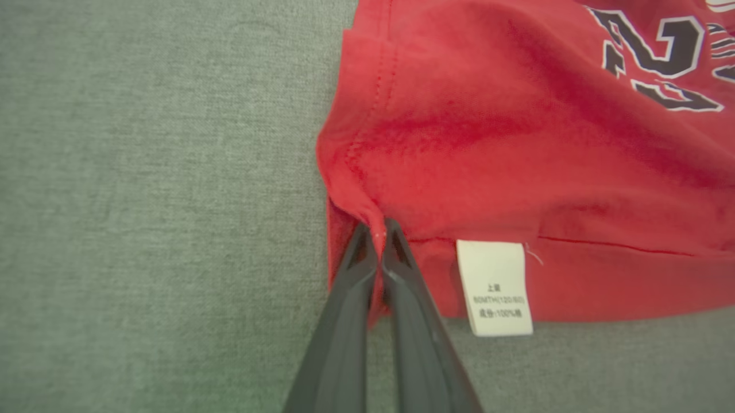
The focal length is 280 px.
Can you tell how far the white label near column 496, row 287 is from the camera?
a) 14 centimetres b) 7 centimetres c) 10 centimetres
c
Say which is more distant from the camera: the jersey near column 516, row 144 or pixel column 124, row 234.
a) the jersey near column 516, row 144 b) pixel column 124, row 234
a
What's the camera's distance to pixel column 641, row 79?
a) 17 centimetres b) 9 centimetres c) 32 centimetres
a
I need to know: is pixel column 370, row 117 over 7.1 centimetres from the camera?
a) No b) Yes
b
